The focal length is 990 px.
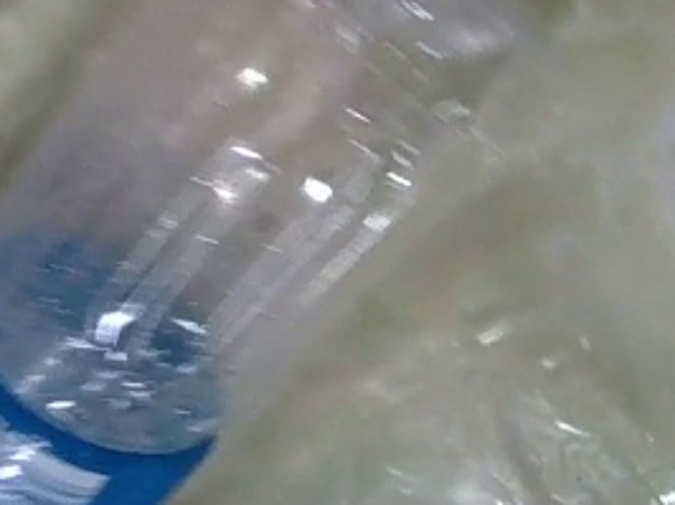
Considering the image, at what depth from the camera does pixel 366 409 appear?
0.215m

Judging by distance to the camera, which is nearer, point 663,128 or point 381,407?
point 663,128

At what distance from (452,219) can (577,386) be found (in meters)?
0.040

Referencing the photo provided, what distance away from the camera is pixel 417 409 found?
8.31 inches

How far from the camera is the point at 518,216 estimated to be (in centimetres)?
19.7

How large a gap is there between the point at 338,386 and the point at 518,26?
0.268ft

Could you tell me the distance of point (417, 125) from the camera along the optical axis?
0.194m

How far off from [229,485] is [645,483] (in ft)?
0.291

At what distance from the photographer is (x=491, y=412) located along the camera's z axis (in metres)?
0.205

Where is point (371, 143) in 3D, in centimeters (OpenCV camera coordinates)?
(0.6, -2.1, 19.5)

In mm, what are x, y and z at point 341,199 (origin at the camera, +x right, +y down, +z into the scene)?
(0, -11, 199)

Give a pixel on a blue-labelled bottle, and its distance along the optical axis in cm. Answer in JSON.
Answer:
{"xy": [29, 465], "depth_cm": 16.6}

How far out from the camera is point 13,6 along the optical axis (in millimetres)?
215

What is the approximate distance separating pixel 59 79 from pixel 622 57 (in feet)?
0.381

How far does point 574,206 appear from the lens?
0.194m

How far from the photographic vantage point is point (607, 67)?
0.186 m

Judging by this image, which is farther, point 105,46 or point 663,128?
point 105,46
